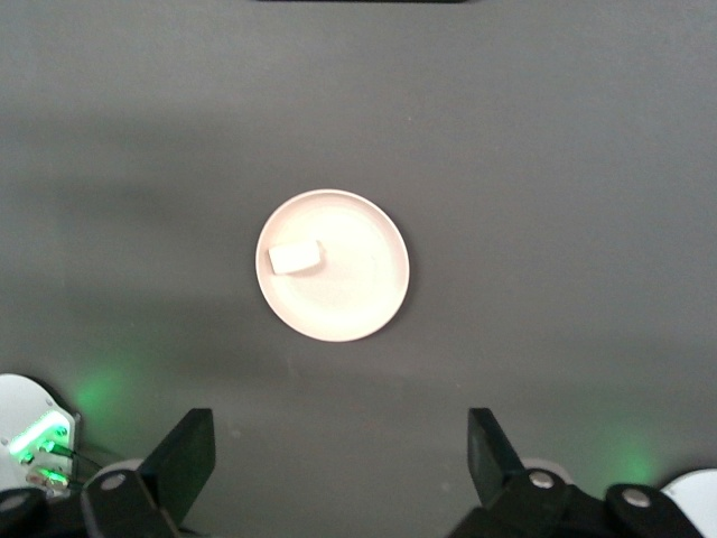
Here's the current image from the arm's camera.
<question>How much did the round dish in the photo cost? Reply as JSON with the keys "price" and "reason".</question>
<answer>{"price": null, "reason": "The photo doesn't show what it cost."}</answer>
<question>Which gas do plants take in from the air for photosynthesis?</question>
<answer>Carbon dioxide</answer>
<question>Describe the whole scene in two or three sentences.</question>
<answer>A pale round plate with a small white block on it sits on a plain grey surface. Black gripper fingers reach in from the bottom left and bottom right corners. Green lights glow at the lower left, and there is a faint green glow on the surface at the lower right too.</answer>
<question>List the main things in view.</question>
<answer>Plate, white block, grey surface, black gripper fingers, green lights</answer>
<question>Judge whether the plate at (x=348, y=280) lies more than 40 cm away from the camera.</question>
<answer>yes</answer>
